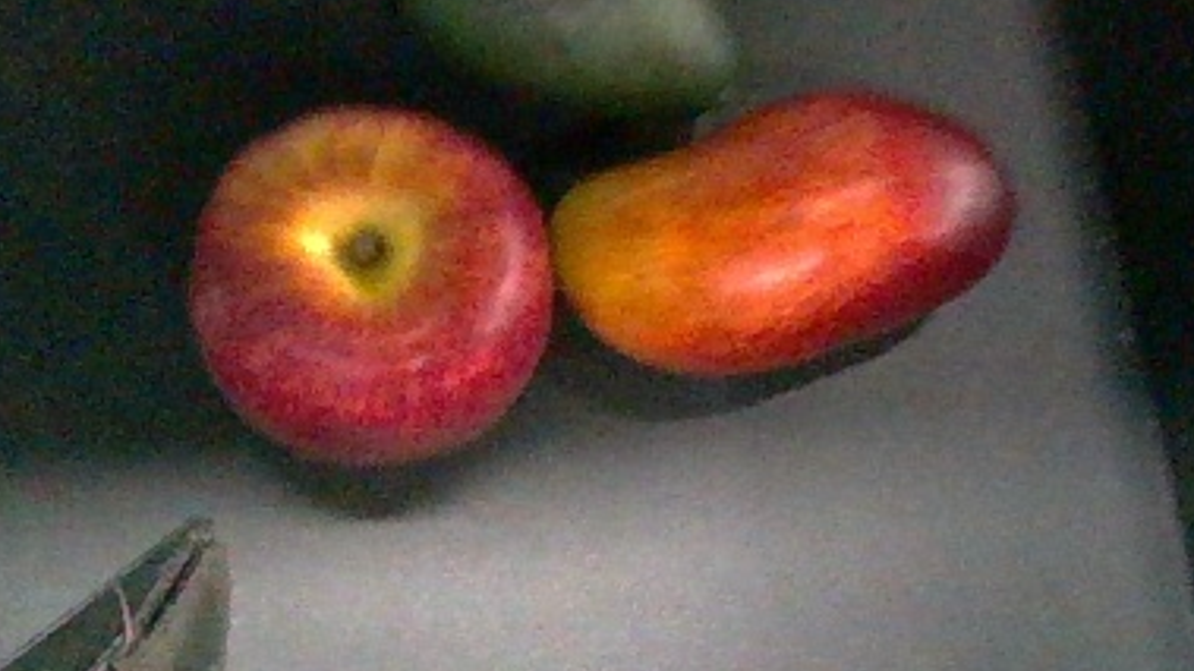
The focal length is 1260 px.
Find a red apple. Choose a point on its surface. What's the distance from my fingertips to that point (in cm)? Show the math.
Where the fingertips would meet: pixel (738, 574), depth ~ 10.0 cm
Red apple: pixel (370, 263), depth ~ 26.2 cm
Ahead = object depth - fingertip depth = 26.2 - 10.0 = 16.2 cm
Right of the fingertips ~ -6.4 cm
Down from the fingertips ~ -2.9 cm
Total distance = sqrt(ahead**2 + right**2 + down**2) = sqrt(16.2**2 + (-6.4)**2 + (-2.9)**2) = 17.7 cm
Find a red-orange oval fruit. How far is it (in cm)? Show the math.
Pixel: (833, 215)
Edge pixels: (584, 317), (989, 152)
Span in pixels = sqrt((989 - 584)**2 + (317 - 152)**2) = 437 px
Real span ~ 11.2 cm
Depth = focal length * real span / span in pixels = 1260 * 11.2 / 437 = 32.3 cm
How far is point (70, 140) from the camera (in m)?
0.314
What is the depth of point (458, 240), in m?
0.263
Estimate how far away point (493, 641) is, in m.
0.303
